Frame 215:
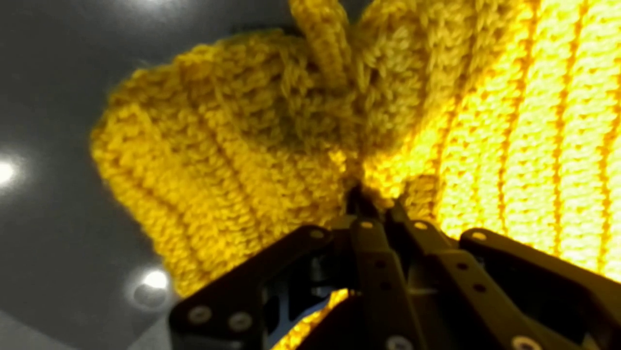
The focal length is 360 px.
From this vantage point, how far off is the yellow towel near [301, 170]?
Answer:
Looks like 5.8 inches.
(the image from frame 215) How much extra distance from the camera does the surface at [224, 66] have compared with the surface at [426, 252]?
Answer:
Looks like 1.1 inches.
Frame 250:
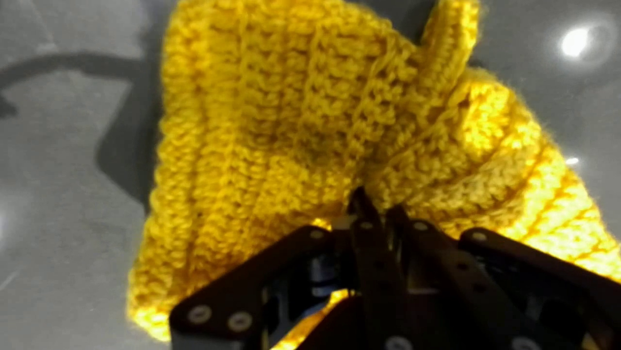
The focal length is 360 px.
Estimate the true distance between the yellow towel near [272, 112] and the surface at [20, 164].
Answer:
Best guess: 4.2 inches.
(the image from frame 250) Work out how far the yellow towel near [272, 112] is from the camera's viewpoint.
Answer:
Somewhere near 5.6 inches.
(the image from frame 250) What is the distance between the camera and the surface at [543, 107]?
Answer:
Estimated at 6.6 inches.
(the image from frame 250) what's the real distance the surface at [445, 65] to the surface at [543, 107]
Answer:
roughly 2.6 inches
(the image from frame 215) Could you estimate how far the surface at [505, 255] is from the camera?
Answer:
Around 4.3 inches.
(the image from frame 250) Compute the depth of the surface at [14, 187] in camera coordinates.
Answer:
The camera is 5.9 inches from the surface at [14, 187].
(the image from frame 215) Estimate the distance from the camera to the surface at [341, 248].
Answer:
I'd say 4.8 inches.
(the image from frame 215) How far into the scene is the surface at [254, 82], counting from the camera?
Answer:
5.4 inches.
